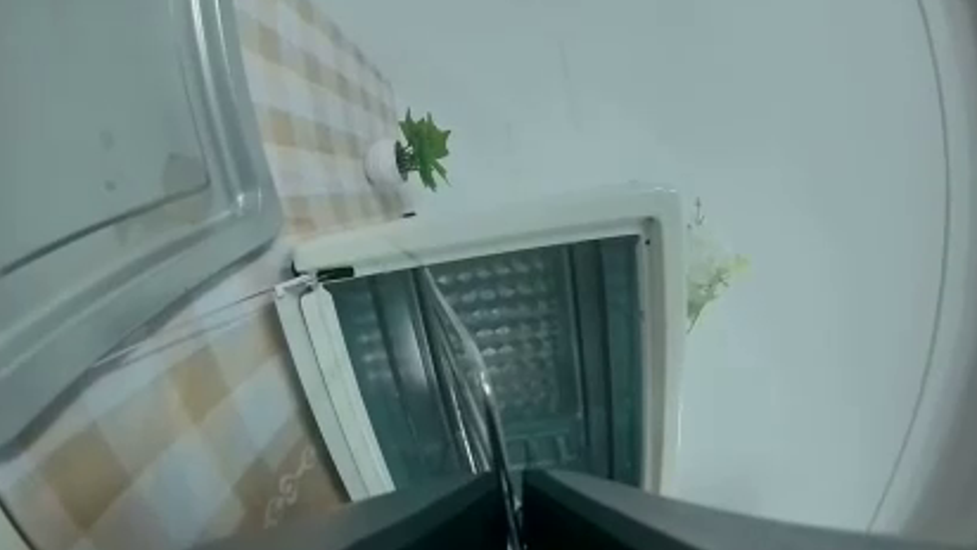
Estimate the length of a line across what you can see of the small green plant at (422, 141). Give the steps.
Real size: about 7.6 cm
Opposite edges: (421, 180), (424, 116)
Apparent size = sqrt((424 - 421)^2 + (180 - 116)^2) = 64 px
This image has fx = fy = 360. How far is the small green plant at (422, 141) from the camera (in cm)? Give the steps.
Distance = focal length * real size / apparent size = 360 * 7.6 / 64 = 42.8 cm
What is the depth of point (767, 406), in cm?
68.9
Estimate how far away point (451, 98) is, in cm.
55.7
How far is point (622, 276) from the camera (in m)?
0.231
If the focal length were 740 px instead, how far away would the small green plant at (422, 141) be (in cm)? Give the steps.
Distance = focal length * real size / apparent size = 740 * 7.6 / 64 = 87.9 cm
